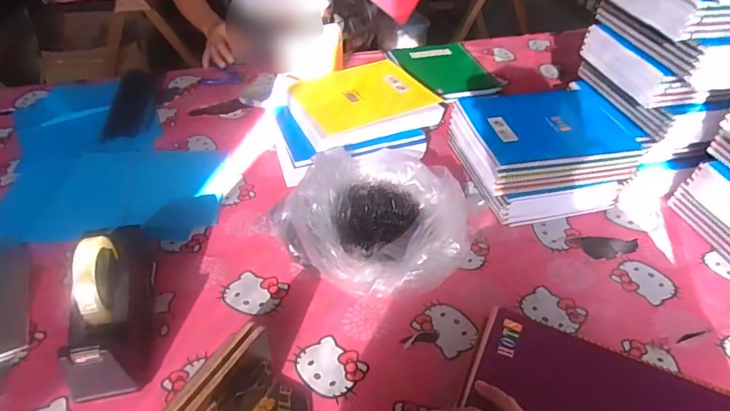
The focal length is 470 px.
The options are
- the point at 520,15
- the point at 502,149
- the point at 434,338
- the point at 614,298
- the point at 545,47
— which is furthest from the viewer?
the point at 520,15

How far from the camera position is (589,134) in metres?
0.805

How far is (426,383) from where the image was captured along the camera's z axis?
0.580 metres

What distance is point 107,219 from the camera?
776 mm

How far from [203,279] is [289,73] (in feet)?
2.049

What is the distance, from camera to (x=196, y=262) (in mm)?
720

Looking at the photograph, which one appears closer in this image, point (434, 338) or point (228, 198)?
point (434, 338)

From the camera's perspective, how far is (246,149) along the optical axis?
37.08 inches

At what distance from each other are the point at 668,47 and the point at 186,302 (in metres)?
0.803

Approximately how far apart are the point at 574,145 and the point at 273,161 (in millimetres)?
541

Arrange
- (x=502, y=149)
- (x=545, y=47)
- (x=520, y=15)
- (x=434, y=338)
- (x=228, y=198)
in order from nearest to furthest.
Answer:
(x=434, y=338)
(x=502, y=149)
(x=228, y=198)
(x=545, y=47)
(x=520, y=15)

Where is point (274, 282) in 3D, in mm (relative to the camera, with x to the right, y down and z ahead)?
(-134, 114, 695)

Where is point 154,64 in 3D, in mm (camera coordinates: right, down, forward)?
(-1048, -702, 2343)

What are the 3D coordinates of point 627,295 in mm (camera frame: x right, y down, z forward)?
(386, 132, 694)

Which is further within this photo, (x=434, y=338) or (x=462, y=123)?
(x=462, y=123)

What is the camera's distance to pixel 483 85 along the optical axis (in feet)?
3.892

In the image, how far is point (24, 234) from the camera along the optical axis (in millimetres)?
740

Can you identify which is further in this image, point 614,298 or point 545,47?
point 545,47

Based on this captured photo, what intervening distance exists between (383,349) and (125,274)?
343 millimetres

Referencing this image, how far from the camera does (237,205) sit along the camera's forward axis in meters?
0.822

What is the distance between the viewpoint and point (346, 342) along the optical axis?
0.621 m

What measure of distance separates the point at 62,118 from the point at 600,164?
104.5cm

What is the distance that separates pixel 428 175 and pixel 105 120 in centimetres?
71.1
